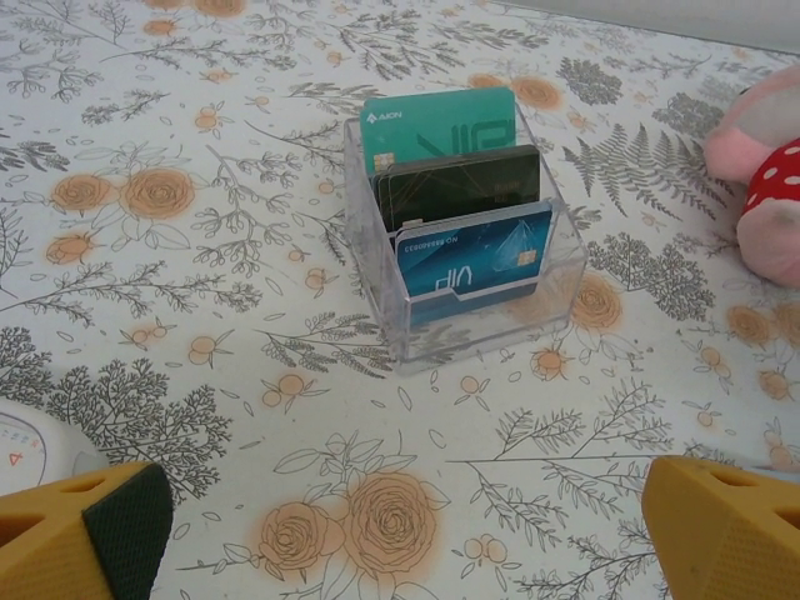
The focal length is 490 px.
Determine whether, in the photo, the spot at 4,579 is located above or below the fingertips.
below

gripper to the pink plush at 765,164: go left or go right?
right

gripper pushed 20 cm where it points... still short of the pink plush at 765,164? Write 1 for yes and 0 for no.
1

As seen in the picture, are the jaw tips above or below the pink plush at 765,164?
below

